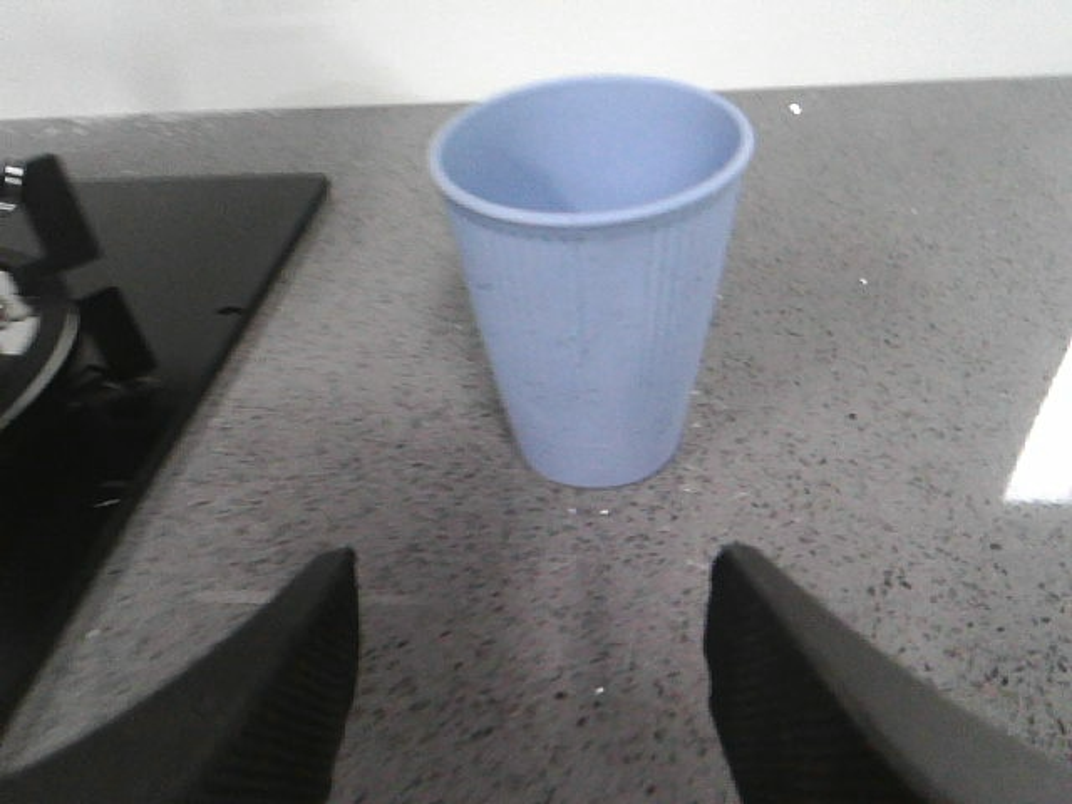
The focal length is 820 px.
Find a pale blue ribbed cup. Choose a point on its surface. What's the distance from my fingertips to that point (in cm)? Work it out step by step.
Where the fingertips would meet: at (552, 608), depth: about 11.7 cm
Pale blue ribbed cup: at (590, 188), depth: about 25.6 cm
Forward = object depth - fingertip depth = 25.6 - 11.7 = 13.9 cm
Right of the fingertips: about 1.5 cm
Down from the fingertips: about -9.2 cm
Straight-line distance = sqrt(forward^2 + right^2 + down^2) = sqrt(13.9^2 + 1.5^2 + (-9.2)^2) = 16.7 cm
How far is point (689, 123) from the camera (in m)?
0.23
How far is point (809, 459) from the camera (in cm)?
26.5
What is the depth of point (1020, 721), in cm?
20.0
